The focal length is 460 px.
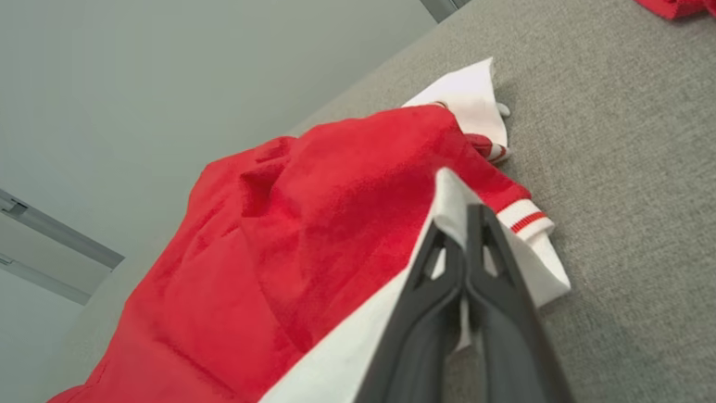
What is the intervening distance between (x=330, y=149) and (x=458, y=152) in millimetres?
52

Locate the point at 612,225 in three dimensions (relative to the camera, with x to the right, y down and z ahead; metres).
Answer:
(0.086, 0.008, 0.143)

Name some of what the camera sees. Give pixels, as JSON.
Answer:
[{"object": "sleeve", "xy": [319, 396]}]

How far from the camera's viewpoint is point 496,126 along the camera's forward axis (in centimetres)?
20.2

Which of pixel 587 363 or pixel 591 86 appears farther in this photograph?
pixel 591 86

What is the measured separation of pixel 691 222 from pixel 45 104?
35.15 inches

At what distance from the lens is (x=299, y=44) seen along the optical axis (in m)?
0.697

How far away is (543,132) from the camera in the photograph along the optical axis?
189mm

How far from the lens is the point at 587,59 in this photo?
19.7cm

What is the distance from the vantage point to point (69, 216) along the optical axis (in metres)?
0.954

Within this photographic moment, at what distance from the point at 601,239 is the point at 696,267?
0.031m

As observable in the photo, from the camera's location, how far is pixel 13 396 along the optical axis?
3.080 ft

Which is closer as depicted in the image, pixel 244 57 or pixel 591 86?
pixel 591 86

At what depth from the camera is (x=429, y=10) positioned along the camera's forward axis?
0.643 metres

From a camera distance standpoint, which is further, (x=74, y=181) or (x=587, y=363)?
(x=74, y=181)

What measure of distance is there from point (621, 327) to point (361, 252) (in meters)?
0.091

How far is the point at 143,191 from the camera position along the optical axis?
2.964 feet

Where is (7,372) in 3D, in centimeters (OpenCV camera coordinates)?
(-61.2, 30.2, 92.7)
